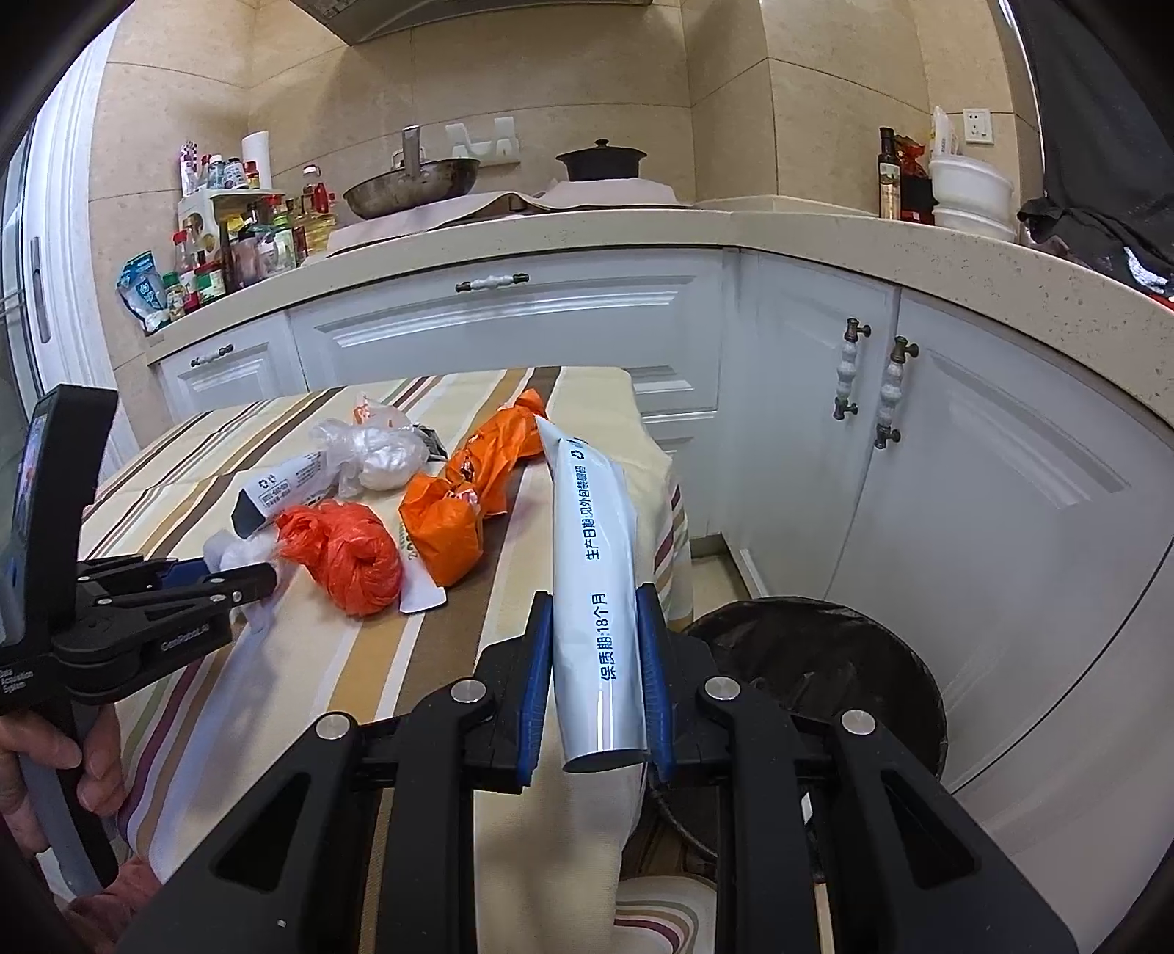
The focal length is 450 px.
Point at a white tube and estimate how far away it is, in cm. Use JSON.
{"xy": [596, 657], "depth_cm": 9.7}
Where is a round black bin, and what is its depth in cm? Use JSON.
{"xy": [821, 657], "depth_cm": 38.8}
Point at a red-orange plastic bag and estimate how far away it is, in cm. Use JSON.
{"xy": [344, 544], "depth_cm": 17.7}
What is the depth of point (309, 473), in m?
0.240
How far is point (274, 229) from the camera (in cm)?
69.8
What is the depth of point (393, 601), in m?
0.199
